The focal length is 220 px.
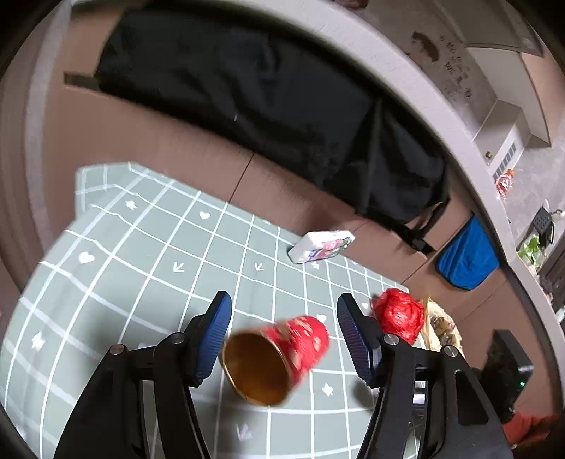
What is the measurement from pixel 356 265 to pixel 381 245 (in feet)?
0.21

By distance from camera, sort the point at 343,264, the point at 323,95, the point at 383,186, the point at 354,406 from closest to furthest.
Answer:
1. the point at 354,406
2. the point at 323,95
3. the point at 383,186
4. the point at 343,264

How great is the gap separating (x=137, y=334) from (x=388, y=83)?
38.8 centimetres

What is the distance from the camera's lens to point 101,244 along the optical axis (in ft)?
0.55

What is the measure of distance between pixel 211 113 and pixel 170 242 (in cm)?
17.1

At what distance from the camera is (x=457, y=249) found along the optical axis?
39.9 cm

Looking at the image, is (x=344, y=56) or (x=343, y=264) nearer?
(x=344, y=56)

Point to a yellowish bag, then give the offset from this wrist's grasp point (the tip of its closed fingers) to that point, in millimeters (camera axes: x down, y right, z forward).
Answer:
(440,324), offset (220, 463, 350)

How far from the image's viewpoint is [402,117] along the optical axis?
0.808 feet

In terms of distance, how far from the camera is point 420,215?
1.157ft

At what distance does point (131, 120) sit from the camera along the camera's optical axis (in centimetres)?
24.0

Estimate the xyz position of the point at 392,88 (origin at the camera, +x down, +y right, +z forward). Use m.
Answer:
(-0.197, 0.143, 0.208)

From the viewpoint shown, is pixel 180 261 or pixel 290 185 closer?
pixel 180 261

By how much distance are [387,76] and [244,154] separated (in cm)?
23.1

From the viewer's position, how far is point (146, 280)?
0.585 ft

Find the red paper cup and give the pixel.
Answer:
(278,357)

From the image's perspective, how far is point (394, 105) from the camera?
235 millimetres

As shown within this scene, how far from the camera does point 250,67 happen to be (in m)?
0.20

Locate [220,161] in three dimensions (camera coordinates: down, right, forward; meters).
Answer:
(-0.114, -0.094, 0.298)
